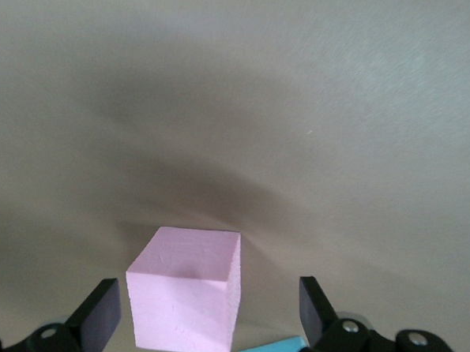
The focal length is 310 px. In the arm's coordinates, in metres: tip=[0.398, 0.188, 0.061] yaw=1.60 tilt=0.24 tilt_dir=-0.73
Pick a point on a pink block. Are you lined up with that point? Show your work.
Pink block: pixel (183, 282)
Going straight down, the gripper lands at: (213, 271)
Error right in the image ≈ -0.016 m
Error up in the image ≈ -0.003 m
Image right, in the arm's axes = (cos(yaw), sin(yaw)) = (cos(1.60), sin(1.60)) = (-0.029, 1.000)
Image up, in the arm's axes = (-sin(yaw), cos(yaw)) = (-1.000, -0.029)
Move = error right × image right + error up × image up = -0.016 × (-0.029, 1.000) + (-0.003) × (-1.000, -0.029) = (0.003, -0.016) m
Target = tip + move = (0.398, 0.188) + (0.003, -0.016) = (0.401, 0.172) m
Length of the move = √(0.003² + (-0.016)²) = 0.016 m
Lined up (within 0.02 m)? 0.016 < 0.02, so yes
